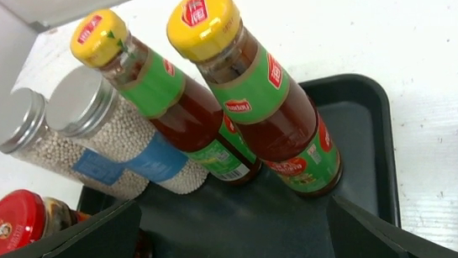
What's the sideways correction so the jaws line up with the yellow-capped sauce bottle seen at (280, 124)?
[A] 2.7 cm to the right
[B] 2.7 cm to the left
A
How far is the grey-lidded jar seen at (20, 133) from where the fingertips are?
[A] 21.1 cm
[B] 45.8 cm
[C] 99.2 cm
A
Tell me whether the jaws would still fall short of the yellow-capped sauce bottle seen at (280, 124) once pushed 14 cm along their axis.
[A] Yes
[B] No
B
